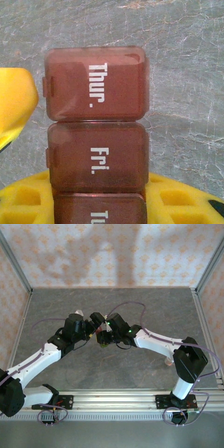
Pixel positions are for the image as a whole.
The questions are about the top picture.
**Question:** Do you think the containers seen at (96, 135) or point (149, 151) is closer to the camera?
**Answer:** The containers seen at (96, 135)

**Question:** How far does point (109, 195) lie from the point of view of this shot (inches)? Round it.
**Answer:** Around 3 inches

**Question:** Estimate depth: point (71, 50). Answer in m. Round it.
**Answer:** Around 0.07 meters

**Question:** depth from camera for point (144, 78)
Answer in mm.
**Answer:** Around 69 millimeters

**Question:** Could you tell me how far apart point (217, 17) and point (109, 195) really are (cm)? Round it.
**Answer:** Around 21 centimeters

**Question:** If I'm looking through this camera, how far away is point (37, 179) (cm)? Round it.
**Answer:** Around 8 centimeters

